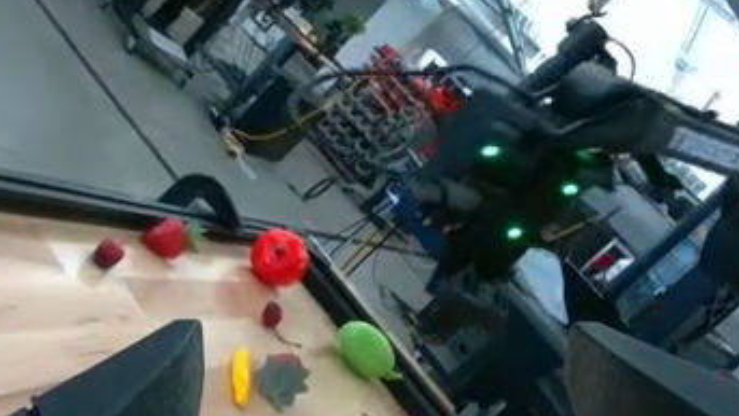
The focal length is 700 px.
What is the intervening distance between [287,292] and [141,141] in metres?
2.174

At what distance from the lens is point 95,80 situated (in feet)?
9.321

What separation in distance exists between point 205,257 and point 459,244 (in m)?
0.231

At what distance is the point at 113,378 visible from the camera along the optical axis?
80 mm

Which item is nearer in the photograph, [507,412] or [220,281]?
[220,281]

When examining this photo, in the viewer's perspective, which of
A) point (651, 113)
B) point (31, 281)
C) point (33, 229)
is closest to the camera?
point (31, 281)

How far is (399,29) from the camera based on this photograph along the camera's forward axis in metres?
4.454

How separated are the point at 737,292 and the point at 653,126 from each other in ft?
0.748

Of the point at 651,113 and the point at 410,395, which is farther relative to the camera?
the point at 410,395

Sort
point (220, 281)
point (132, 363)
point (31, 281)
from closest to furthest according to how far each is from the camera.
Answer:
point (132, 363) < point (31, 281) < point (220, 281)

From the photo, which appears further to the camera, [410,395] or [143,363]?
[410,395]

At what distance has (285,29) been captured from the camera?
13.047 ft

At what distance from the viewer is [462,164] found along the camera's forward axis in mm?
564

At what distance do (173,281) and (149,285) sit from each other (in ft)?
0.108

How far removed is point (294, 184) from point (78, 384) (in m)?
3.610

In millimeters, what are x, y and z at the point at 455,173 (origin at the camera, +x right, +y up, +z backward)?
(68, 27, -567)

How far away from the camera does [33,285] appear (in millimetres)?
425

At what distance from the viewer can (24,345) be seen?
37.9 cm

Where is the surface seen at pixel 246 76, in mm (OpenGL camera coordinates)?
(-731, 773, -4098)

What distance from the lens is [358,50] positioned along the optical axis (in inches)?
176.79

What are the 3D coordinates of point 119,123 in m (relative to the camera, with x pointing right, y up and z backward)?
(-0.978, 0.328, -2.671)

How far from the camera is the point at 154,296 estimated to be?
52.0 cm

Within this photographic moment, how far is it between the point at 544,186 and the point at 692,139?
0.418 ft
